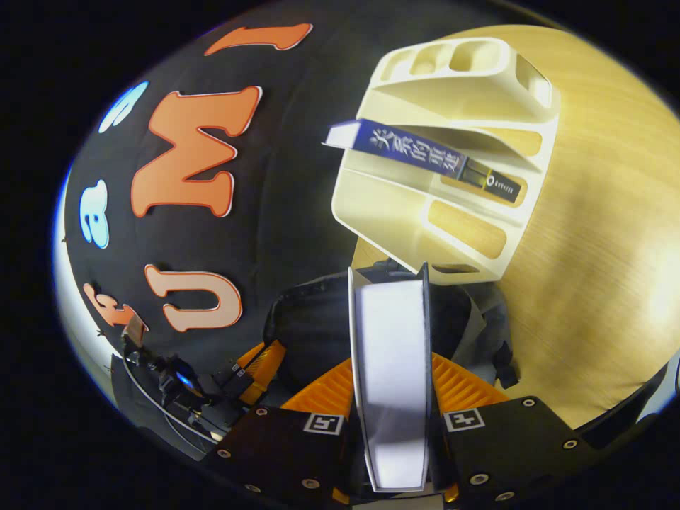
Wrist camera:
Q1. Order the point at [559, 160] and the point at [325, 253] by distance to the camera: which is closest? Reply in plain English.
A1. Closer: the point at [559, 160]

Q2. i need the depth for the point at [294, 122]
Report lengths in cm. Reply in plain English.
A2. Roughly 45.4 cm.

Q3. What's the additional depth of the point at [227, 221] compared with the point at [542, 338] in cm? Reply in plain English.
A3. It's 34.6 cm farther away.

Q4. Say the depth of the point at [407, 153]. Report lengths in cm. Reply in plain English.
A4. Estimated at 17.0 cm.

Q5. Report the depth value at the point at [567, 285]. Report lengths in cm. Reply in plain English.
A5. Somewhere near 16.0 cm.

